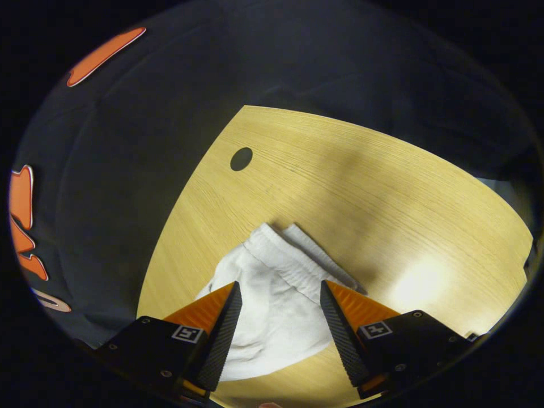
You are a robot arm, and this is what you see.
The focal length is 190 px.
Operator: Please report how much more distance separates the camera from the spot at pixel (326, 86) than from the spot at pixel (250, 229). [cm]
Robot: 10.8 centimetres
Operator: which is deeper the spot at pixel (151, 120) or the spot at pixel (198, 132)
Robot: the spot at pixel (198, 132)
Operator: How far off is the spot at pixel (179, 235) from the spot at pixel (250, 229) (cm)?
Robot: 20.2 centimetres
Operator: Give the depth of the spot at pixel (179, 235) relative to the camera. [cm]
Robot: 36.9 centimetres
Operator: So is the spot at pixel (281, 326) further from the camera than 8 centimetres, would you say? Yes or no?
Robot: yes
Operator: Now find how far the spot at pixel (326, 86) is from the spot at pixel (151, 120). [cm]
Robot: 44.3 centimetres
Operator: I want to know how far the spot at pixel (224, 162) is from the camera. [cm]
Robot: 36.8 centimetres
